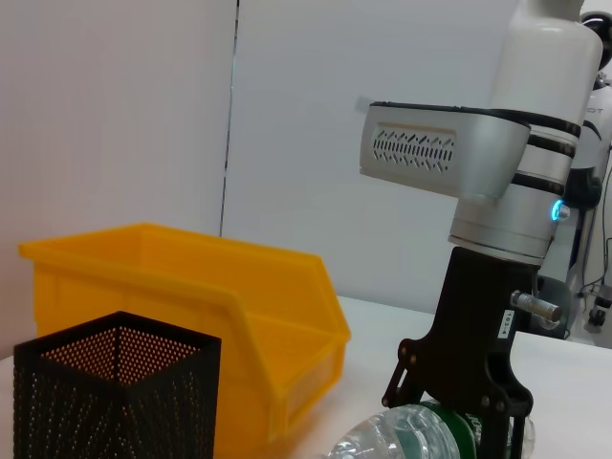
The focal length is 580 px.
Nearer to camera: the spot at pixel (80, 404), or the spot at pixel (121, 64)?
=> spot at pixel (80, 404)
The spot at pixel (463, 139) vs the spot at pixel (339, 341), which is nearer the lens?
=> spot at pixel (463, 139)
Is the camera more than 160 cm away from the spot at pixel (409, 27)?
=> No
Range to the spot at pixel (72, 160)? Give it in cm.
=> 56.7
What's the distance from my viewpoint to the spot at pixel (205, 368)? Give it in cm.
=> 29.3
